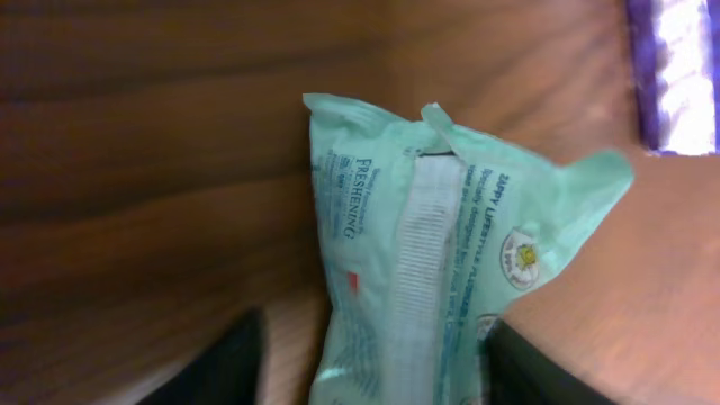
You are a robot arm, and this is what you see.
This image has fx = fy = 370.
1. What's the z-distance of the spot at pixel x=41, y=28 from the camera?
77 mm
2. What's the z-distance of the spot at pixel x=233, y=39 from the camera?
98 mm
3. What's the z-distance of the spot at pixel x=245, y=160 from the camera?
103 mm
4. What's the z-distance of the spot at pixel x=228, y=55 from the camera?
98 mm
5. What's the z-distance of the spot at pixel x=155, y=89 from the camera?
89 mm
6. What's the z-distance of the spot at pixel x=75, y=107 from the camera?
81 mm
